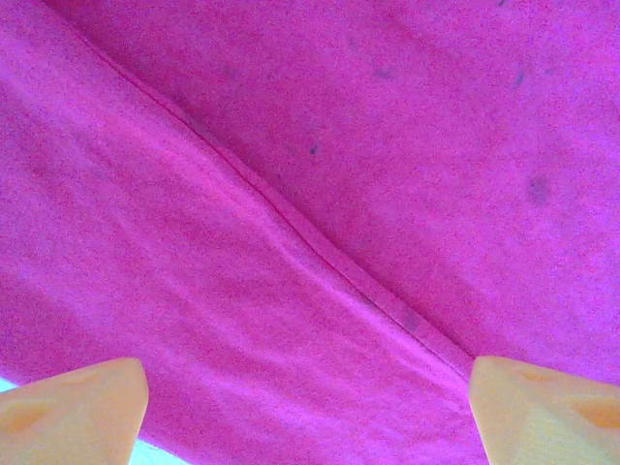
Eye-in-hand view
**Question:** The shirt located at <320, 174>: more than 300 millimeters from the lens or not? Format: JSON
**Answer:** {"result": false}

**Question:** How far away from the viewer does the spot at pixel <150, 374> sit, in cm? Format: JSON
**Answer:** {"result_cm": 15.4}

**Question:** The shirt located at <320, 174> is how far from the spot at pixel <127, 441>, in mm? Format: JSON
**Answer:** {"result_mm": 96}

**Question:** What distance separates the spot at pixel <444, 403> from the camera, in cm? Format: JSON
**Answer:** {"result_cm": 18.5}

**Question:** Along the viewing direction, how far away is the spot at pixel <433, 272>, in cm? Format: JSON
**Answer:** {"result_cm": 15.7}

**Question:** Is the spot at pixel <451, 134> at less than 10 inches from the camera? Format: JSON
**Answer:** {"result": true}

